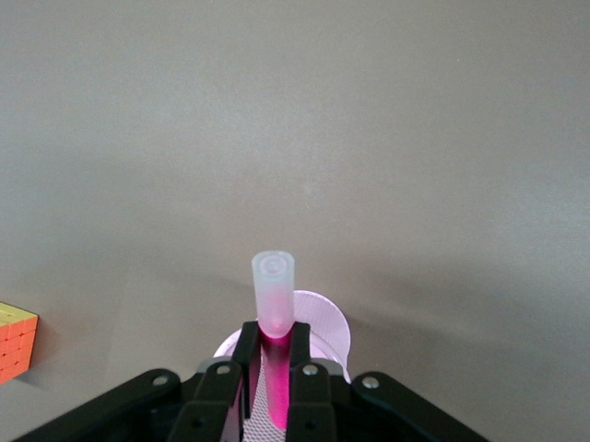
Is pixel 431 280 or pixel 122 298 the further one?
pixel 122 298

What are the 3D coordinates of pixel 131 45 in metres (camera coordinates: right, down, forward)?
(-0.149, -0.161, 0.318)

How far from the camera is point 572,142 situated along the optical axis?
265 mm

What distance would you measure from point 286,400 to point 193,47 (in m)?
0.289

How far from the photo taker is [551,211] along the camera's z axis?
0.269m

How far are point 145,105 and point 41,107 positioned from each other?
0.108 m

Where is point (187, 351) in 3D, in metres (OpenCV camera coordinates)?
(-0.100, 0.116, 0.325)

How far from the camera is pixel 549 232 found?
0.270 metres

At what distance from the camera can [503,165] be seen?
0.897 feet

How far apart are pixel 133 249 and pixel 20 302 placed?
0.448ft

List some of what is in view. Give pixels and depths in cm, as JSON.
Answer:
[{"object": "pink cup", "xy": [325, 323], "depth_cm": 27.1}, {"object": "multicoloured puzzle cube", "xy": [17, 339], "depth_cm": 33.3}, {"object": "pink marker", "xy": [273, 318], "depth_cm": 14.4}, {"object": "brown table", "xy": [369, 139], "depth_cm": 28.9}]

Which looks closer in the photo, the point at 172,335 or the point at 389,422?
the point at 389,422

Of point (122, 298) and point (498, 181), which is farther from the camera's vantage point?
point (122, 298)

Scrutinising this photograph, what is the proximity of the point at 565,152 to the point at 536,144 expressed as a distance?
22 millimetres

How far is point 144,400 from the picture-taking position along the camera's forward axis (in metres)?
0.101

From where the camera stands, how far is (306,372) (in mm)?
117

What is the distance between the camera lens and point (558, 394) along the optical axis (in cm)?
27.5

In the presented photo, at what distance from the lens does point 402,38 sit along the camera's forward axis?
0.281 m
